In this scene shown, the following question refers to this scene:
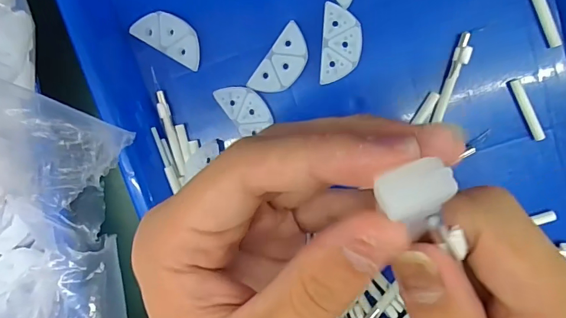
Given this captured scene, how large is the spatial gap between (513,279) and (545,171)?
136mm

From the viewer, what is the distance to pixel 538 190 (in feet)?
0.723

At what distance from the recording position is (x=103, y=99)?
21.0 centimetres

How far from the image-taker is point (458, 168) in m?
0.219

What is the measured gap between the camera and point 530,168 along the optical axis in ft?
0.719

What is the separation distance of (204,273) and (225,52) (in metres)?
0.131

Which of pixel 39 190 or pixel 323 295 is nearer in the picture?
pixel 323 295

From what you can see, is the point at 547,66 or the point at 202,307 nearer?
the point at 202,307

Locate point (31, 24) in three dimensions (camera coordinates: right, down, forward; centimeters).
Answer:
(-11.9, -6.4, 19.7)

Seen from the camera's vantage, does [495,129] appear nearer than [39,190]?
No

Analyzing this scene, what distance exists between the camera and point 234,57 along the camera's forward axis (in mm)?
223

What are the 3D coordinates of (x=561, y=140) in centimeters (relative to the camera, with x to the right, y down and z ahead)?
(14.5, -1.0, 21.6)

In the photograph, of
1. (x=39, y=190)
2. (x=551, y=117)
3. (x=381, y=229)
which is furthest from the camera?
(x=551, y=117)

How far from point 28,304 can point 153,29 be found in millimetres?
157

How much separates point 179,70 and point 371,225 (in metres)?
0.157

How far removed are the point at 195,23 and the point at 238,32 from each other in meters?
0.023

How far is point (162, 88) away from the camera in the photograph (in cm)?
22.7

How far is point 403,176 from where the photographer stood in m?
0.094

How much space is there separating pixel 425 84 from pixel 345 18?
0.055 meters

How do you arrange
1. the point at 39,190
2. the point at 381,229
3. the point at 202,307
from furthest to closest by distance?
the point at 39,190 → the point at 202,307 → the point at 381,229

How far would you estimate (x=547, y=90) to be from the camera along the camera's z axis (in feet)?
0.704

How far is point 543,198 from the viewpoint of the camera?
0.722ft

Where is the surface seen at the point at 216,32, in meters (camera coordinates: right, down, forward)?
(-0.035, -0.067, 0.220)
